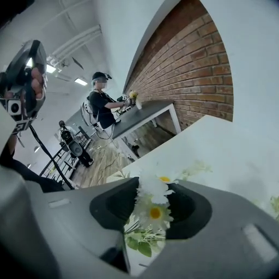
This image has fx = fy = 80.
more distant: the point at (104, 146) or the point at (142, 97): The point at (104, 146)
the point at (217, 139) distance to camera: 0.21 metres
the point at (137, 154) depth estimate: 1.65 metres
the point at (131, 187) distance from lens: 0.09 metres
